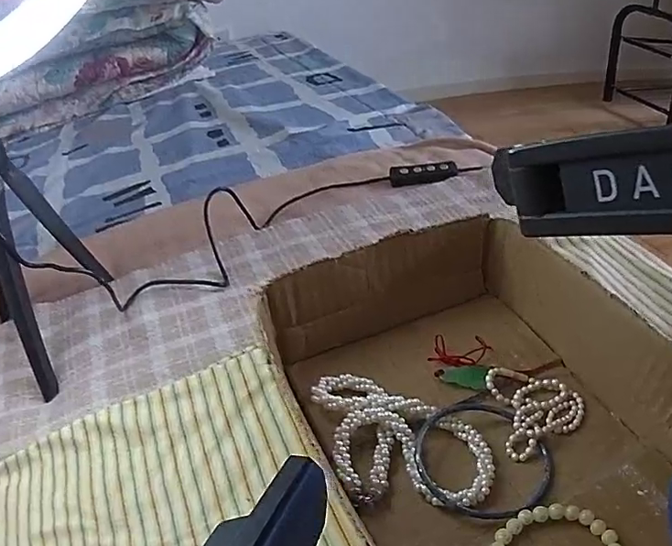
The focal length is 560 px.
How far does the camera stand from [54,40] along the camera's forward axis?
0.928 metres

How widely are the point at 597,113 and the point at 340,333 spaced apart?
5.443 ft

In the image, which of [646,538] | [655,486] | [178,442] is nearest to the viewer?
[646,538]

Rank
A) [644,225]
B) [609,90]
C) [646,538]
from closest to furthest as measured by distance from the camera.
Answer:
[644,225] → [646,538] → [609,90]

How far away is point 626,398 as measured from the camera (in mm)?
275

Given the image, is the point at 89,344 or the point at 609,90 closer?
the point at 89,344

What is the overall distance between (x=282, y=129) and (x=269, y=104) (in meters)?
0.153

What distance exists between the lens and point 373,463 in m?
0.275

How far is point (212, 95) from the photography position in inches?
38.46

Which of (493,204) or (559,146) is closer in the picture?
(559,146)

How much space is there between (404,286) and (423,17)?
1.566 metres

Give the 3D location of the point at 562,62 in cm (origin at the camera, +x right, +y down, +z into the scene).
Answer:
(80.9, -81.6, 190.8)

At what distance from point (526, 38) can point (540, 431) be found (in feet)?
6.164

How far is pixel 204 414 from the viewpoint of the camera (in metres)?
0.329

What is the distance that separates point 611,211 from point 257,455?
10.05 inches

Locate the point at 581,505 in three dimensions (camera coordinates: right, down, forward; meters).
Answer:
(0.114, 0.112, 0.235)

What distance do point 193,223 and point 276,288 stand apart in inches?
9.53

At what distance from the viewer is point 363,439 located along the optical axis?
0.292 meters

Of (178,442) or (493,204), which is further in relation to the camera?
(493,204)

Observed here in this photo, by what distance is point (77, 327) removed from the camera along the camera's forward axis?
1.393 ft

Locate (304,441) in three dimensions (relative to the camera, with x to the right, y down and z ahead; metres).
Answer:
(-0.020, 0.091, 0.303)

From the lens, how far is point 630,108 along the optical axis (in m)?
1.697

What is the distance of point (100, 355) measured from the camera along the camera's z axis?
1.288ft
